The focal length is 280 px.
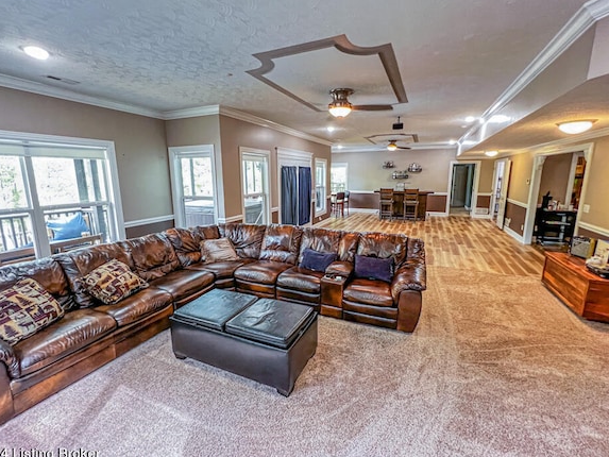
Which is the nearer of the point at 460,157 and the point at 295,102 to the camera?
the point at 295,102

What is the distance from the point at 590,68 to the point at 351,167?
969 cm

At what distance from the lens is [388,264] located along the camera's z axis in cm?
325

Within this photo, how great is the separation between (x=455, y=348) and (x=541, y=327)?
113 cm

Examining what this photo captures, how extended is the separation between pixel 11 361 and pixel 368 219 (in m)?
9.04

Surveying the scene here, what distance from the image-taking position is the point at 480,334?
2.86m

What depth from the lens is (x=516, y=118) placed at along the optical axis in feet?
10.5

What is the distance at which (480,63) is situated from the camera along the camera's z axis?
2.55m

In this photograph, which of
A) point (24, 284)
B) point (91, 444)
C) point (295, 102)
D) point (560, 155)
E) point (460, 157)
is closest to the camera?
point (91, 444)

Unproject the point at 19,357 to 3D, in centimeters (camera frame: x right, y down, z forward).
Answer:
(-193, 87, 189)

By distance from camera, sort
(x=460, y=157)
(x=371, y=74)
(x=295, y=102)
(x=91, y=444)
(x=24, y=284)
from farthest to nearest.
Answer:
(x=460, y=157) → (x=295, y=102) → (x=371, y=74) → (x=24, y=284) → (x=91, y=444)

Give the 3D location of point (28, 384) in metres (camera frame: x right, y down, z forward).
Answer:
(-1.91, 1.07, 1.93)

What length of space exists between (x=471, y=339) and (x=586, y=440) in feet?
3.46

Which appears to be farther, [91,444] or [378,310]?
[378,310]

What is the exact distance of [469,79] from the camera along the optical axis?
2990 mm

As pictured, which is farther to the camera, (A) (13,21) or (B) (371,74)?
(B) (371,74)

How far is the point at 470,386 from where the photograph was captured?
2.17 m

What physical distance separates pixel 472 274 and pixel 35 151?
6.35m

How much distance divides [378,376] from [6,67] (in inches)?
180

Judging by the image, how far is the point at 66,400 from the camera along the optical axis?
204cm

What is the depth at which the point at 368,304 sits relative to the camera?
2.94m

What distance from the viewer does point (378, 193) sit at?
11.0 m

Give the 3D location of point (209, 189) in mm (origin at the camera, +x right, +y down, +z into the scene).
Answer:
(-1646, -688, 4781)
